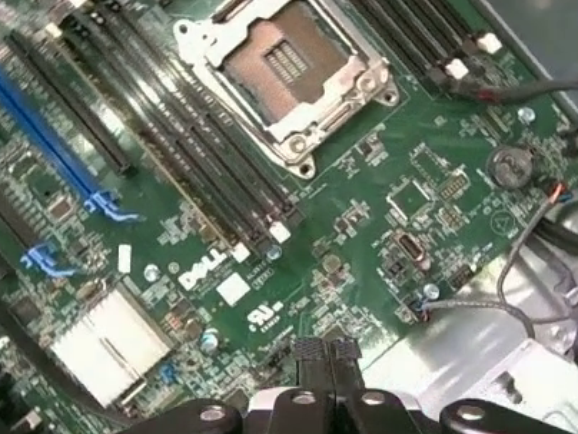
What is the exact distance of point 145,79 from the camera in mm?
283

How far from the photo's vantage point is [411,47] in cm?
28.0

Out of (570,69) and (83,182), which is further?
(83,182)

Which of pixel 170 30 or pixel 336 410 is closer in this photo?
pixel 336 410

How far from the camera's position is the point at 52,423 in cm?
29.5

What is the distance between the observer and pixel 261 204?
0.282 m

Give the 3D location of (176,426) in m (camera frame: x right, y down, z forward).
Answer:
(-0.019, 0.035, 0.097)

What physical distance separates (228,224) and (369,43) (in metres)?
0.116

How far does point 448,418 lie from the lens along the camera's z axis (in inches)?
4.00

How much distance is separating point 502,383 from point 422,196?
10.4 centimetres

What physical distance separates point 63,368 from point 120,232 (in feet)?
0.248

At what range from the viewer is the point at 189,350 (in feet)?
0.957

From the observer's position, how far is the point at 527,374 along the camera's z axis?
209mm

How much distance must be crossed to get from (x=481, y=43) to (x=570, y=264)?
13.0 cm

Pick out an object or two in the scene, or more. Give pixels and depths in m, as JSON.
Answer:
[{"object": "green motherboard", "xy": [445, 192], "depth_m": 0.285}]

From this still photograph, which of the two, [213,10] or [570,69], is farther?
[213,10]

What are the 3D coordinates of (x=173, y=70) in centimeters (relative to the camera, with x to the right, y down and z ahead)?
(-5.8, -7.4, 28.0)

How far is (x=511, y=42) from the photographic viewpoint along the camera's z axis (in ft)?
0.909
